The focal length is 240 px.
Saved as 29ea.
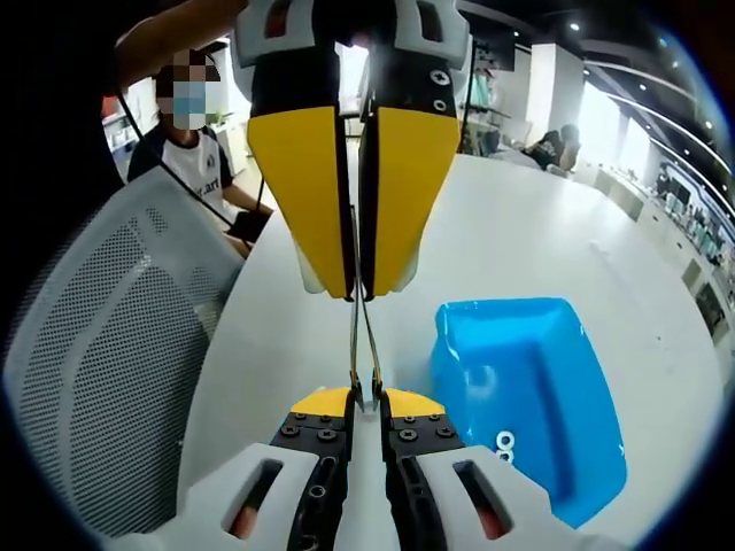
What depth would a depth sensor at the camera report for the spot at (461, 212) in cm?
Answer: 34.9
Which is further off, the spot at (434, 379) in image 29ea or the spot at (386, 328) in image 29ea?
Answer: spot at (386, 328) in image 29ea
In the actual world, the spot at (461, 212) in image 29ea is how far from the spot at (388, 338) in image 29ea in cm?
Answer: 25.2
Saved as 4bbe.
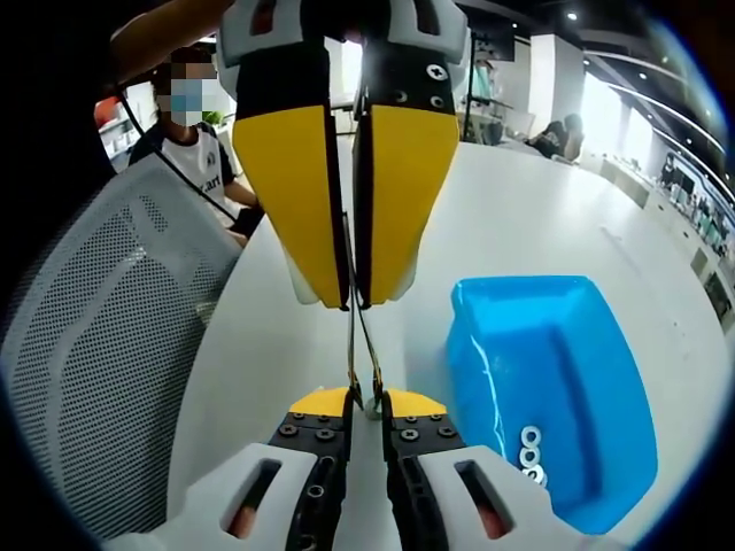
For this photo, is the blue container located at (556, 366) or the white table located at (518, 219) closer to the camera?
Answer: blue container
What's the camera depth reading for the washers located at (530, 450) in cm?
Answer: 9.3
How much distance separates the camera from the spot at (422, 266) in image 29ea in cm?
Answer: 25.7
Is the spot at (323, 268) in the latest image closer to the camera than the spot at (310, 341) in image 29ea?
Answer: yes
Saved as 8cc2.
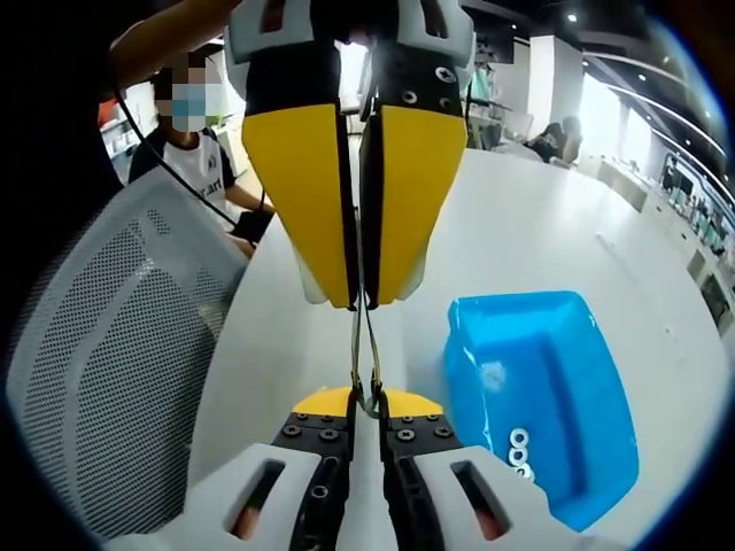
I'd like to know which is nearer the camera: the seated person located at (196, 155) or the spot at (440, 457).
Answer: spot at (440, 457)
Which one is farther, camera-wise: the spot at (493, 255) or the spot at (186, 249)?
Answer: spot at (493, 255)
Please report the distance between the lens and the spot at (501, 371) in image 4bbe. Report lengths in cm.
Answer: 13.7
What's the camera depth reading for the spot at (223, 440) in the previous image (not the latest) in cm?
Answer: 10.8
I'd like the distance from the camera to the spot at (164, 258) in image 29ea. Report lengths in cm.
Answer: 17.0
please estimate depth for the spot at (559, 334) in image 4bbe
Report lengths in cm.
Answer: 14.7
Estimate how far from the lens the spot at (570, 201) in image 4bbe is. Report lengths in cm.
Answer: 34.5
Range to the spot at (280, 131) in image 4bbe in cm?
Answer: 4.1
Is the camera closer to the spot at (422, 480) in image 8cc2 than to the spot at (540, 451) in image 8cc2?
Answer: yes
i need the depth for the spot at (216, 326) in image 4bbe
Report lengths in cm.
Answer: 17.3
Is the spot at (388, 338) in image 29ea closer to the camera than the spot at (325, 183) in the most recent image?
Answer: no
